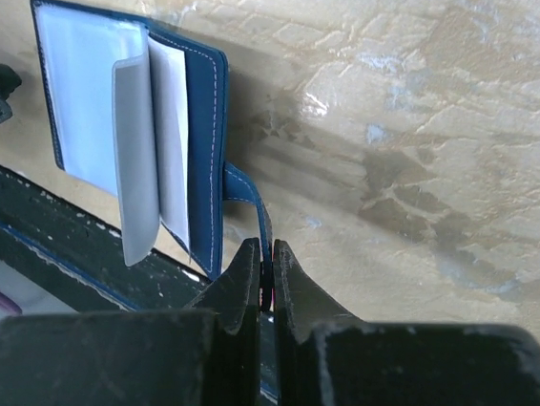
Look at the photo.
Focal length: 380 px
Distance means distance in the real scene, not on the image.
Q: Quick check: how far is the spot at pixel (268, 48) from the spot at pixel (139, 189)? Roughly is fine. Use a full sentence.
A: As the crow flies, the spot at pixel (268, 48) to the spot at pixel (139, 189) is 0.08 m.
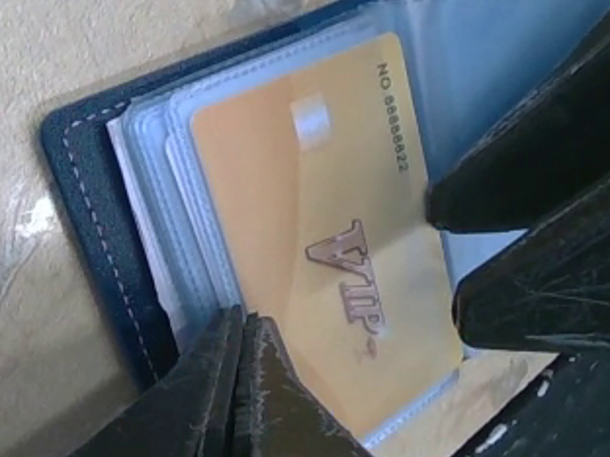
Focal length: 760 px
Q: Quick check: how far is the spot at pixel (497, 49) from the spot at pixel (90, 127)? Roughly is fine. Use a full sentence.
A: As the crow flies, the spot at pixel (497, 49) to the spot at pixel (90, 127) is 0.10 m.
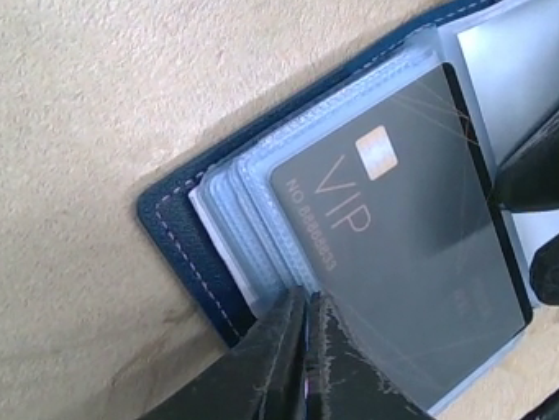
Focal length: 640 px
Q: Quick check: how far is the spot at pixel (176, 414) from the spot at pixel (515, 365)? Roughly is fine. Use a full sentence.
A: As the crow flies, the spot at pixel (176, 414) to the spot at pixel (515, 365) is 0.16 m.
